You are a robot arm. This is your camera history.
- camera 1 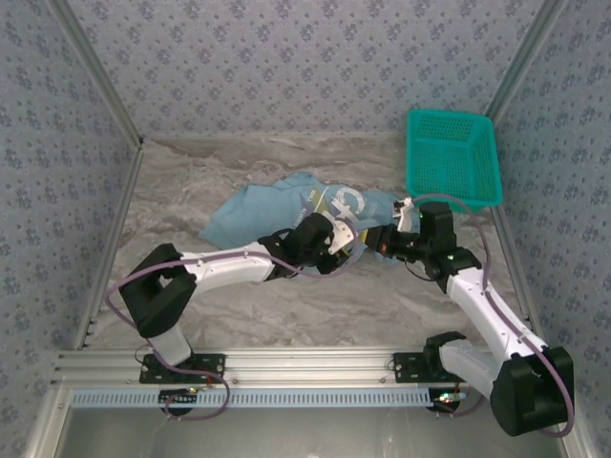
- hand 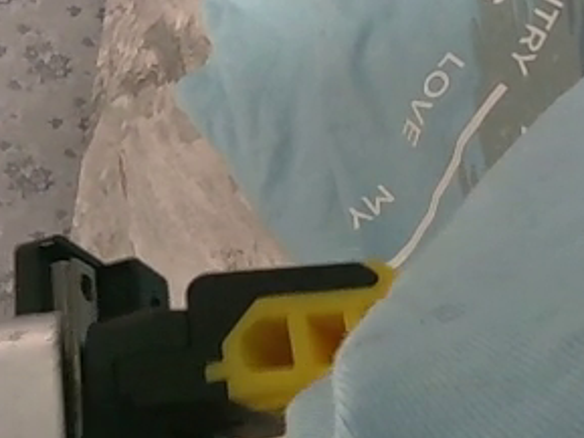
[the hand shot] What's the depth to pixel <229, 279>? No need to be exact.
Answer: 6 in.
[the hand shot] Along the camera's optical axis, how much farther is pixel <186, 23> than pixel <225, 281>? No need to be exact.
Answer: 17 in.
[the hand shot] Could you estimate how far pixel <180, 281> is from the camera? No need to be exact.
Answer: 21 in.
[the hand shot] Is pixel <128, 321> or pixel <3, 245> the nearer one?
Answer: Pixel <128, 321>.
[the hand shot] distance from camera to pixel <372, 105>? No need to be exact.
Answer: 15 in.
